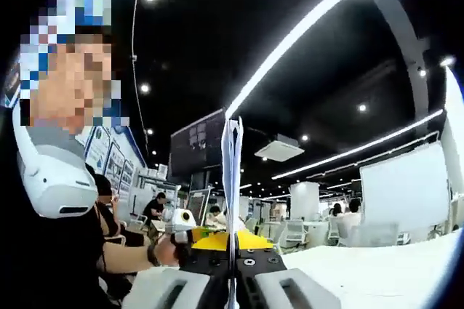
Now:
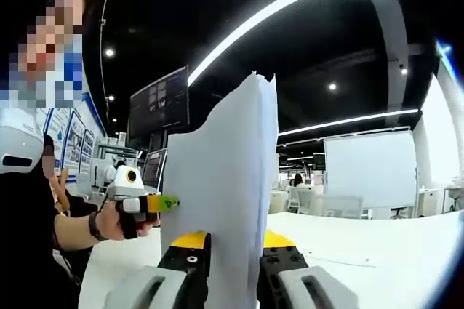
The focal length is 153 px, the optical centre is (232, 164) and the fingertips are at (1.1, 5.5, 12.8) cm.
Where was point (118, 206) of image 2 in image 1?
[172, 239]
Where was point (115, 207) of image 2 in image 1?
[170, 240]
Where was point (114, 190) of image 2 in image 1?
[171, 227]
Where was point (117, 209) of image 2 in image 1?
[172, 242]
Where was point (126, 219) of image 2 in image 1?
[179, 249]
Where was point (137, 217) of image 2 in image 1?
[186, 246]
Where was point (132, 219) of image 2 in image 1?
[184, 249]
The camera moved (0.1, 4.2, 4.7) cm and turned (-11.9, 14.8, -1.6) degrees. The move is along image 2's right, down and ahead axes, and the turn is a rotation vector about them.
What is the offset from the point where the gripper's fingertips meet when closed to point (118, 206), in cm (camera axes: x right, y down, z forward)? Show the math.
In image 1: (172, 239)
Lens distortion: too large to triangulate
Depth by eye ≈ 21.8 cm
Right of the camera ≈ -21.2 cm
Down from the camera ≈ 7.9 cm
From the fingertips = (right, down, depth) - fingertips = (-21.2, 7.9, 21.8) - (1.1, 5.5, 12.8) = (-22.3, 2.4, 9.0) cm
Would the fingertips close on that exact spot? no
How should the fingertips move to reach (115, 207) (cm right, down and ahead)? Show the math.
In image 1: (170, 240)
Lens distortion: too large to triangulate
Depth by eye ≈ 21.8 cm
Right of the camera ≈ -22.1 cm
Down from the camera ≈ 8.2 cm
From the fingertips = (right, down, depth) - fingertips = (-22.1, 8.2, 21.8) - (1.1, 5.5, 12.8) = (-23.2, 2.7, 9.0) cm
Would the fingertips close on that exact spot? no
